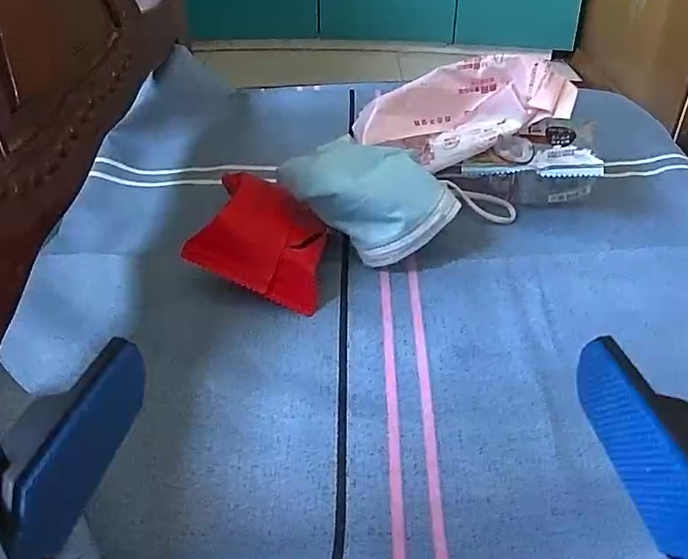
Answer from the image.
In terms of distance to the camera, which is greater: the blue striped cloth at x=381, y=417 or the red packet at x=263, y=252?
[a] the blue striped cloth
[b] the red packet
b
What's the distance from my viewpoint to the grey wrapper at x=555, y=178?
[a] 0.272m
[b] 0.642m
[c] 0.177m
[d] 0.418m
a
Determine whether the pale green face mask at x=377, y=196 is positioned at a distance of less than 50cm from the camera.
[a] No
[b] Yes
b
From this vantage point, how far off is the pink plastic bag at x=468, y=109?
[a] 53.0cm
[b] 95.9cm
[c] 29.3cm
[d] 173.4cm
c
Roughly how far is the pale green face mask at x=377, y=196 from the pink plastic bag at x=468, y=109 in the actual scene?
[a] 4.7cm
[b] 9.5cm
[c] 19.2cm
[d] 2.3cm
b
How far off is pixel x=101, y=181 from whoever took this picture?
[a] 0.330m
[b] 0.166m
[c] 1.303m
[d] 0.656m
a
